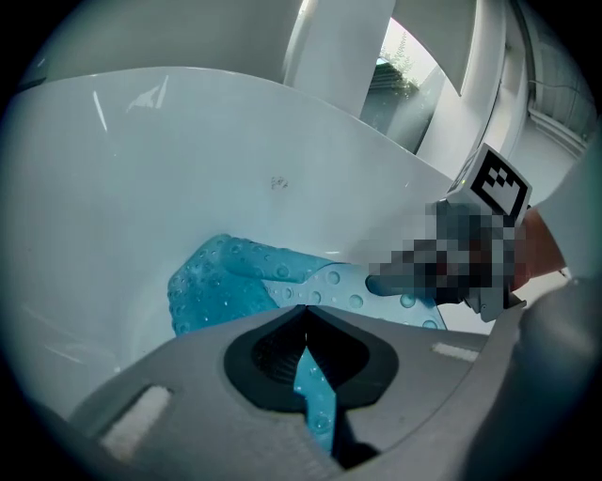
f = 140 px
| point column 255, row 133 depth from viewpoint | 23.1 centimetres |
| farther one between point column 248, row 185 and point column 394, row 131 | Point column 394, row 131 |
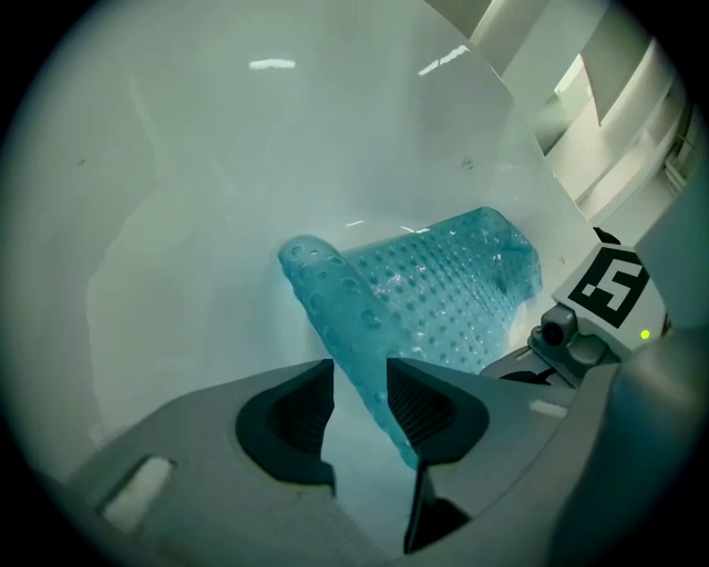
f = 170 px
| point column 475, row 285 depth from viewpoint | 41.7 centimetres |
| farther one between point column 478, row 202 and point column 337, row 206 | Point column 478, row 202 |
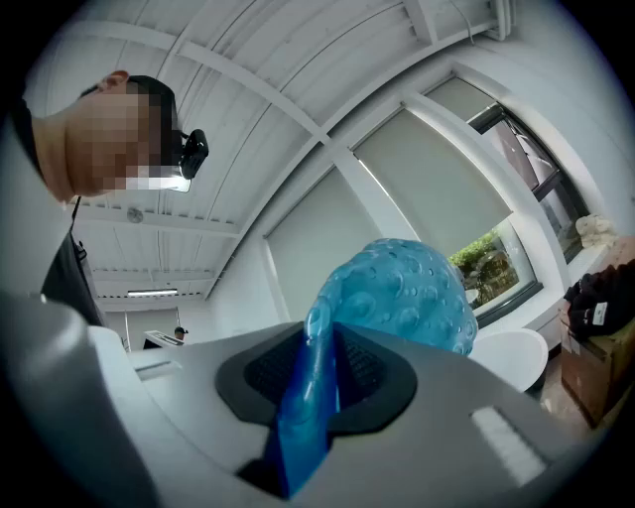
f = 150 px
| point column 202, row 315 depth from viewpoint | 341.8 centimetres |
| farther one between point column 221, row 205 and point column 205, row 257 | Point column 205, row 257 |
